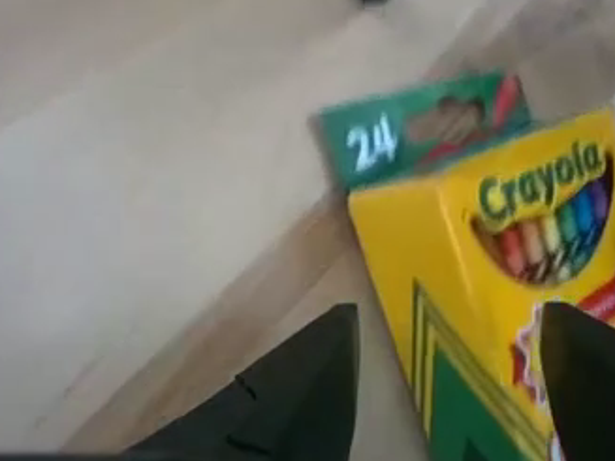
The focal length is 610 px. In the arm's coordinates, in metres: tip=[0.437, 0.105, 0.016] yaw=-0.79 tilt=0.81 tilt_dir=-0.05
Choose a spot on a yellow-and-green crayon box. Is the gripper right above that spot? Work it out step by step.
Yellow-and-green crayon box: pixel (497, 215)
Going straight down, the gripper lands at: (389, 323)
Offset right in the picture ≈ 0.016 m
Offset up in the picture ≈ 0.022 m
Picture right, in the arm's axes = (cos(yaw), sin(yaw)) = (cos(-0.79), sin(-0.79)) = (0.704, -0.710)
Picture up, in the arm's axes = (-sin(yaw), cos(yaw)) = (0.710, 0.704)
Move = offset right * picture right + offset up * picture up = 0.016 * (0.704, -0.710) + 0.022 * (0.710, 0.704) = (0.027, 0.004) m
Goal = tip + move = (0.437, 0.105) + (0.027, 0.004) = (0.464, 0.109) m
Distance to move = sqrt(0.027^2 + 0.004^2) = 0.027 m
Lined up (within 0.02 m)? 0.027 >= 0.02, so no
